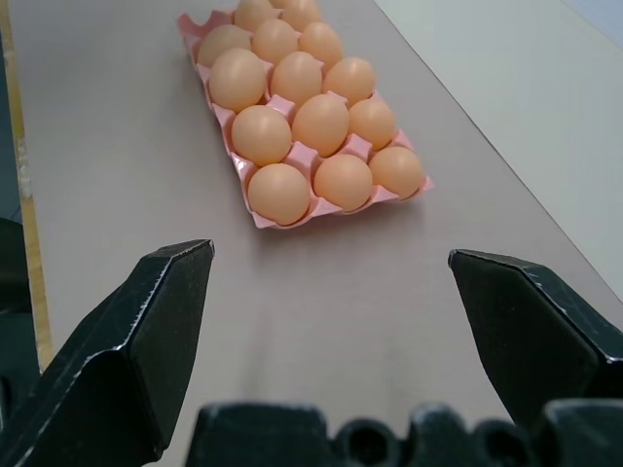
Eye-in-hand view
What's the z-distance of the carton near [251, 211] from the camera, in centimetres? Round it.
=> Approximately 24 cm
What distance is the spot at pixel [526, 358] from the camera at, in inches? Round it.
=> Approximately 3 in
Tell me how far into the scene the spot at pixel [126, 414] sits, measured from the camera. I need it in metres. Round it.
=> Approximately 0.06 m
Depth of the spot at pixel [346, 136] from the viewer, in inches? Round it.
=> Approximately 11 in
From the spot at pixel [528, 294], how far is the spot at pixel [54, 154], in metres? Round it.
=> Approximately 0.29 m
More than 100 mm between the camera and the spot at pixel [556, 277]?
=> No
